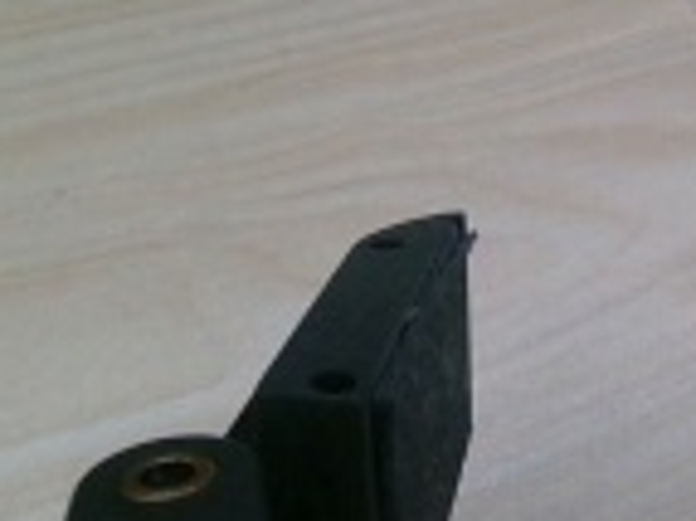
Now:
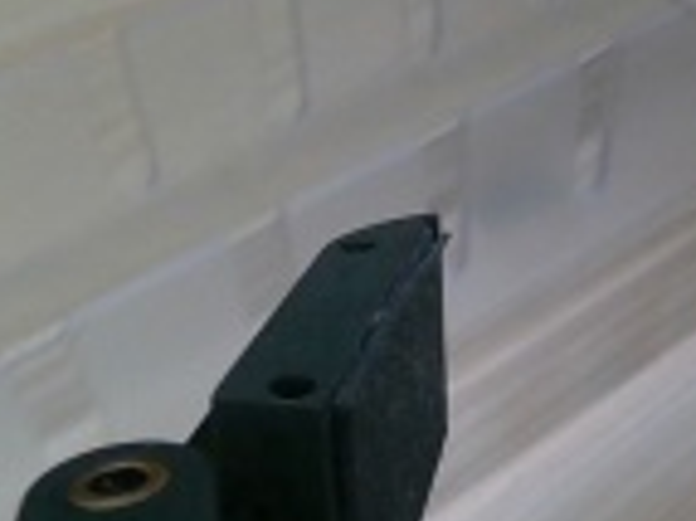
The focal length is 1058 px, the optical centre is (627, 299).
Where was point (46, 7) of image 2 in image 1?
out of view
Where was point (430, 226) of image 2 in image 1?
on the gripper
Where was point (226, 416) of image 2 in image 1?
on the gripper
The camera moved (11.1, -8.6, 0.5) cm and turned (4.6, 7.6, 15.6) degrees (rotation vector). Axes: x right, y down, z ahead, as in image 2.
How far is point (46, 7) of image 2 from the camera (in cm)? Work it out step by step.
Match in image 1: out of view, so can't triangulate
Depth ≈ 32.2 cm
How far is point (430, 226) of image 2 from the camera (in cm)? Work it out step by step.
Match in image 1: it moves with the camera, so can't triangulate
Depth ≈ 11.1 cm
